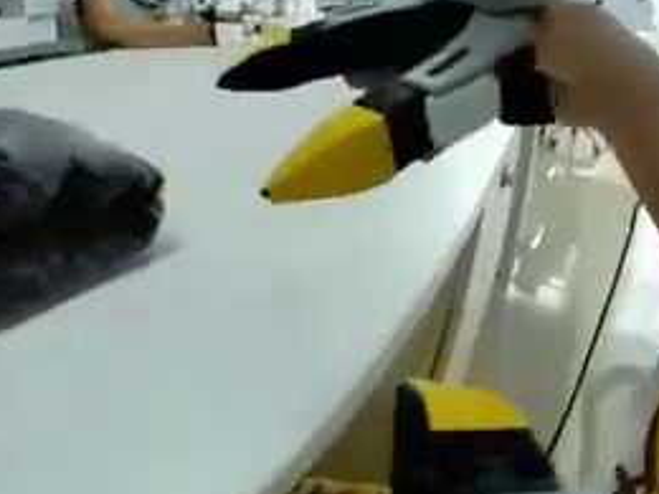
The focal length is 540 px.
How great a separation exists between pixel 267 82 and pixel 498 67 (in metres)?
0.122

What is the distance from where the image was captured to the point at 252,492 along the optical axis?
0.176 meters

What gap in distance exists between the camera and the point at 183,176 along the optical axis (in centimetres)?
46.1

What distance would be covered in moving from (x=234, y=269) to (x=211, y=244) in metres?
0.037

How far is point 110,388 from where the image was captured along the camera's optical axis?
21.2 centimetres

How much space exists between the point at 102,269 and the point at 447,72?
22.2 centimetres

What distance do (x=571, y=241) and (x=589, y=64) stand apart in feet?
8.458

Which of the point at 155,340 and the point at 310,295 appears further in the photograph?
the point at 310,295

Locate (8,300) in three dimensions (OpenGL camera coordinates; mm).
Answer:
(-166, -34, -246)

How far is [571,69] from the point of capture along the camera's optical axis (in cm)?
23.5

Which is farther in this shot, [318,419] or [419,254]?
[419,254]

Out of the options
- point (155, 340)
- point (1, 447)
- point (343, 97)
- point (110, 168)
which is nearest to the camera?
point (1, 447)

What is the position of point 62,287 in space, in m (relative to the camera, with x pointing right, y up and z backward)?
(-0.148, -0.026, -0.274)

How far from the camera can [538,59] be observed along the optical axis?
0.231m

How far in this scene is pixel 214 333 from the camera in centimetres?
25.9

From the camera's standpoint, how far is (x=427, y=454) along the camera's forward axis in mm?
94

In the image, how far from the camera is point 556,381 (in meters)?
1.633

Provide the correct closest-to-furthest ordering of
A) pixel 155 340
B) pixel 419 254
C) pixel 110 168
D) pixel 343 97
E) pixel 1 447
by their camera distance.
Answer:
pixel 1 447, pixel 155 340, pixel 110 168, pixel 419 254, pixel 343 97

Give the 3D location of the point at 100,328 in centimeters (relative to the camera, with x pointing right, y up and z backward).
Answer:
(-11.2, -4.3, -24.9)

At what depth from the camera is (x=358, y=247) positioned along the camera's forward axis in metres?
0.359

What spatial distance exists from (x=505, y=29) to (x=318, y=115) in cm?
50.9

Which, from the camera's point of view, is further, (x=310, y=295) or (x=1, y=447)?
(x=310, y=295)

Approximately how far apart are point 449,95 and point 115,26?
5.461ft
